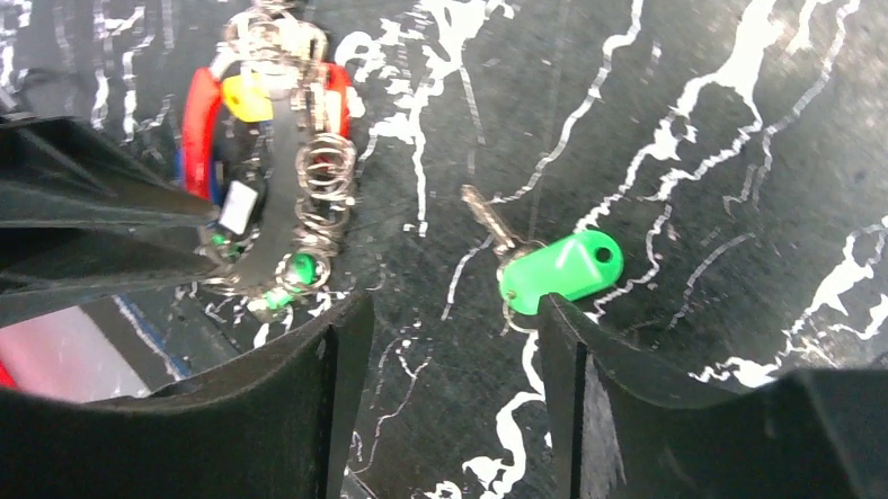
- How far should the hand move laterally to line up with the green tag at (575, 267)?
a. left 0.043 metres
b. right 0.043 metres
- b
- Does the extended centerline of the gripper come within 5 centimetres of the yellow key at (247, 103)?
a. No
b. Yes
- a
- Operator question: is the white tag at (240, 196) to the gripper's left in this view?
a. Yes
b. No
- a
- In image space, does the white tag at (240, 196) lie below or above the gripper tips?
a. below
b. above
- b
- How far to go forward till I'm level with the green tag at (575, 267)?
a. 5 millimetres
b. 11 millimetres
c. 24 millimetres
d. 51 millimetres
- c
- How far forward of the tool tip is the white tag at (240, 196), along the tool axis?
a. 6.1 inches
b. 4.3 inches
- b
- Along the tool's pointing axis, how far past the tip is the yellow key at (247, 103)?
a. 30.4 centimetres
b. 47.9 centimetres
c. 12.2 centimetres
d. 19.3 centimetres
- c
